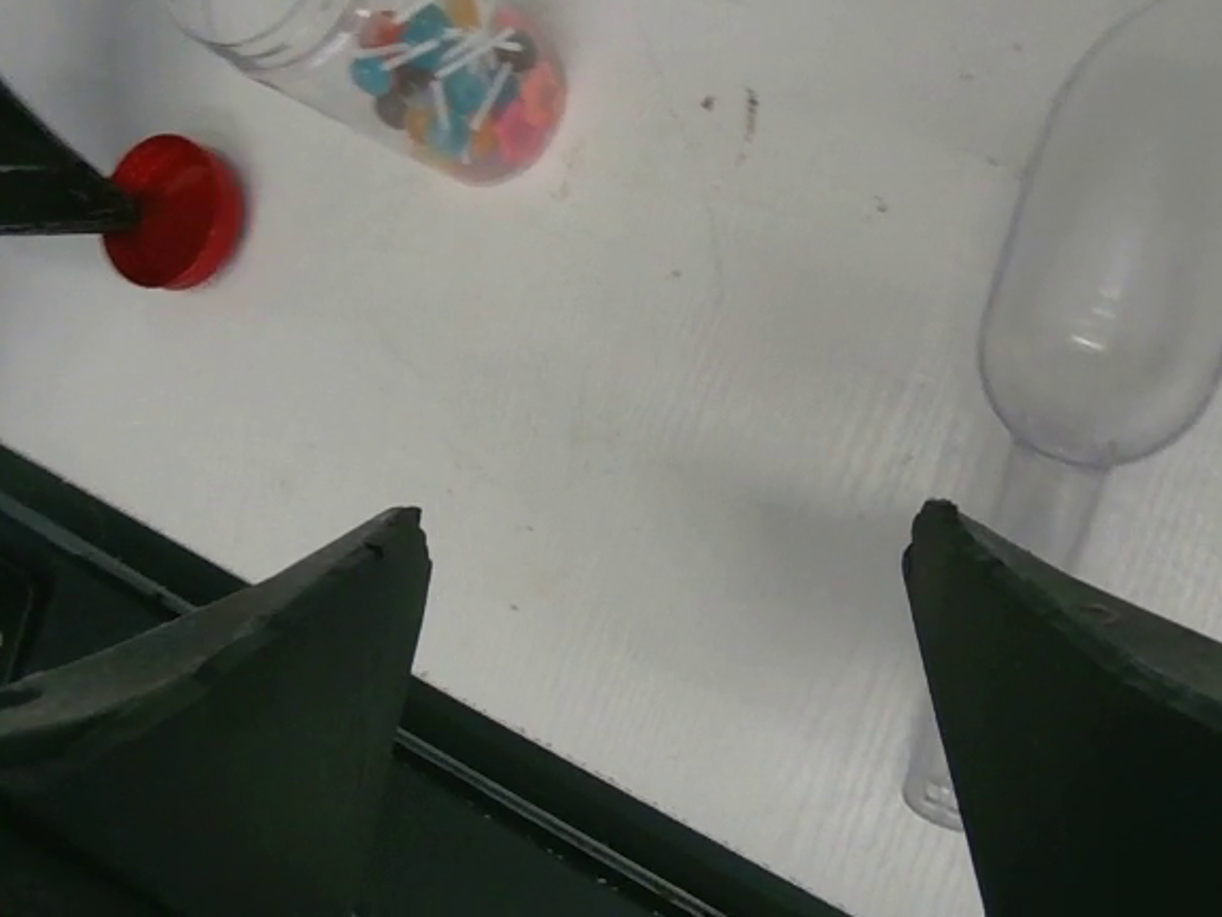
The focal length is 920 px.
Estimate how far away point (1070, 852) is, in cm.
8.9
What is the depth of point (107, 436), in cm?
40.9
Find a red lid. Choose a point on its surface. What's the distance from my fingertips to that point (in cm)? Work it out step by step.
Where the fingertips would meet: pixel (668, 525), depth ≈ 14.9 cm
Red lid: pixel (170, 175), depth ≈ 39.1 cm
Ahead = object depth − fingertip depth = 39.1 − 14.9 = 24.2 cm
Right of the fingertips ≈ -21.6 cm
Down from the fingertips ≈ -12.1 cm
Distance = √(ahead² + right² + down²) = √(24.2² + (-21.6)² + (-12.1)²) = 34.6 cm
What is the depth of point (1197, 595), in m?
0.259
